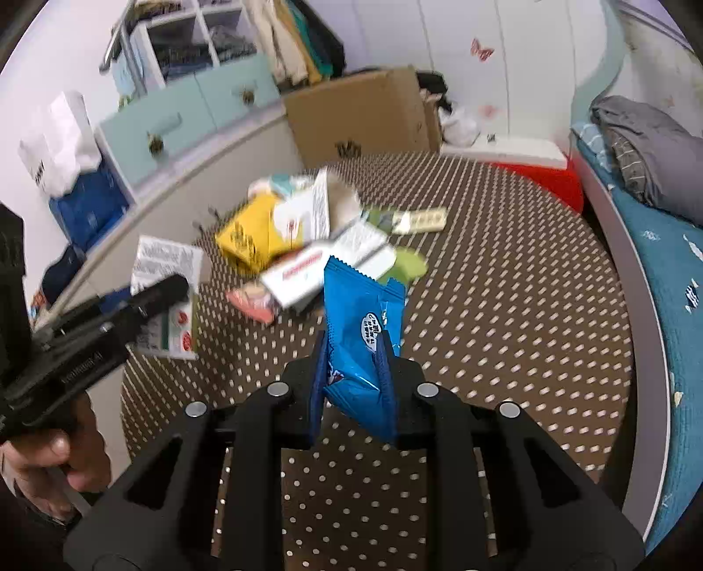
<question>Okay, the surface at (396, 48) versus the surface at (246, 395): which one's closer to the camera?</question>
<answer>the surface at (246, 395)</answer>
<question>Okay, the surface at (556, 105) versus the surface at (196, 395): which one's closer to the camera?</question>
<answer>the surface at (196, 395)</answer>
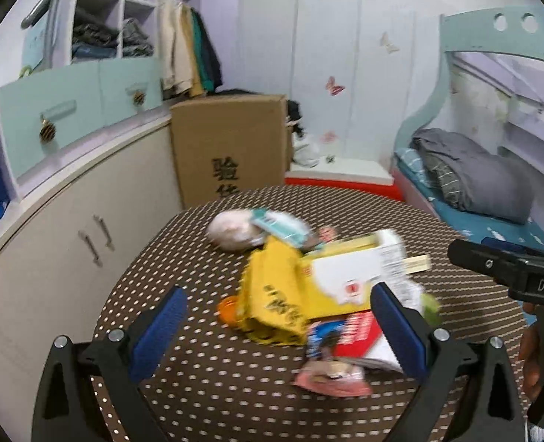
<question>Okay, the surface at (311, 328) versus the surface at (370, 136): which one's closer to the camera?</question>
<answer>the surface at (311, 328)</answer>
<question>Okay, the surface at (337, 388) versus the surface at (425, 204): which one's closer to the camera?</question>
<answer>the surface at (337, 388)</answer>
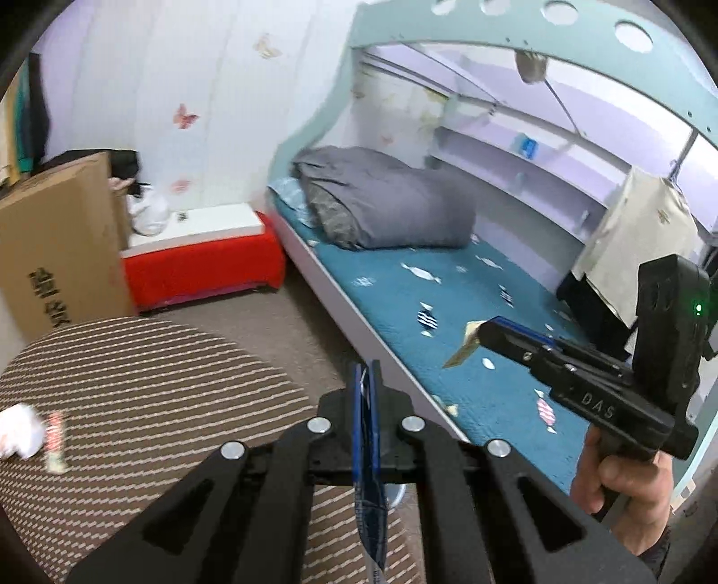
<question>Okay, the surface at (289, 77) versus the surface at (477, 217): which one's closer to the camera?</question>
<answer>the surface at (289, 77)</answer>
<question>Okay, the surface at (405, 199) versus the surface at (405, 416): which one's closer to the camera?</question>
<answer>the surface at (405, 416)</answer>
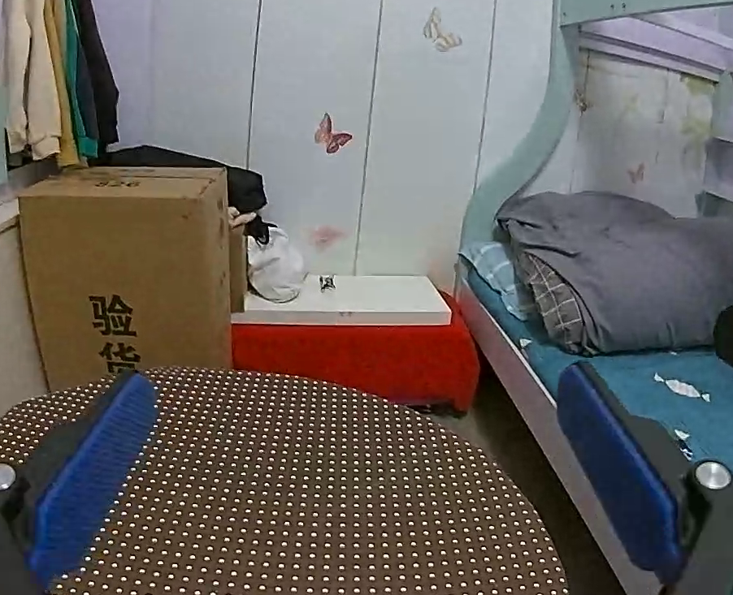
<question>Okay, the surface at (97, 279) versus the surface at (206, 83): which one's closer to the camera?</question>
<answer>the surface at (97, 279)</answer>
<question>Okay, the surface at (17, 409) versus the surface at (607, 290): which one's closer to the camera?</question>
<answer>the surface at (17, 409)</answer>
